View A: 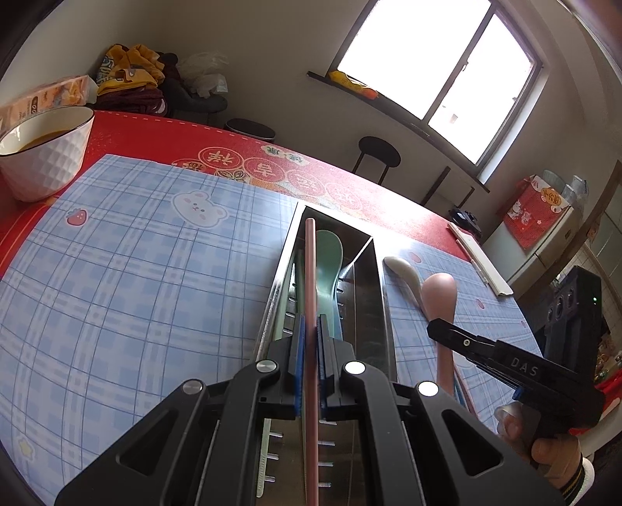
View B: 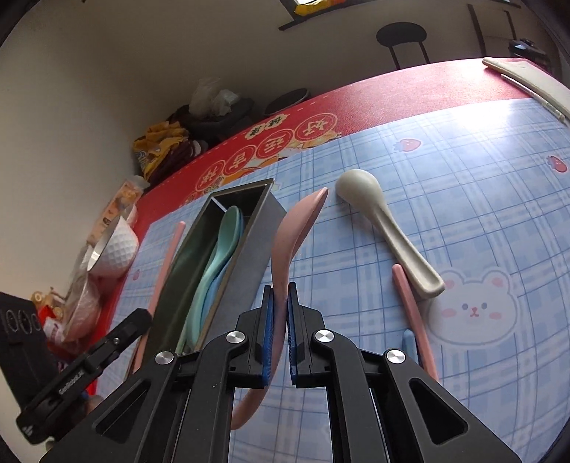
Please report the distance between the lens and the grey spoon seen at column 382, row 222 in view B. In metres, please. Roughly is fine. 0.16
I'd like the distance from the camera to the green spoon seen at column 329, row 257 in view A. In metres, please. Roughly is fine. 0.22
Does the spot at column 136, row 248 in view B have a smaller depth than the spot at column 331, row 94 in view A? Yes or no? Yes
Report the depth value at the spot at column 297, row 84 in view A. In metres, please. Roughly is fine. 0.90
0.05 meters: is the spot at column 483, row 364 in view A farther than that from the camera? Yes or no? Yes
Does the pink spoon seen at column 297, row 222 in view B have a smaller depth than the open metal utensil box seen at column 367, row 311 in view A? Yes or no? Yes
